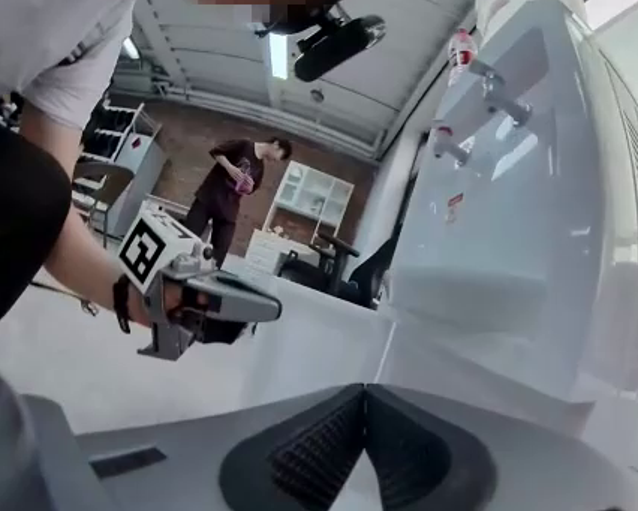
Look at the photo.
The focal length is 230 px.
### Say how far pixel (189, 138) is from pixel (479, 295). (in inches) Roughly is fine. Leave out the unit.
187

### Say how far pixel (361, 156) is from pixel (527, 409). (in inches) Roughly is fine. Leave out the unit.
157

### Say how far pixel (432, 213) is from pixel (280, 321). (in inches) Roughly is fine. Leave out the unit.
15

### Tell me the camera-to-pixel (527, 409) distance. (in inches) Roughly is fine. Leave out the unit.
3

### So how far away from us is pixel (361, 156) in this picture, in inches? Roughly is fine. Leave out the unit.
142

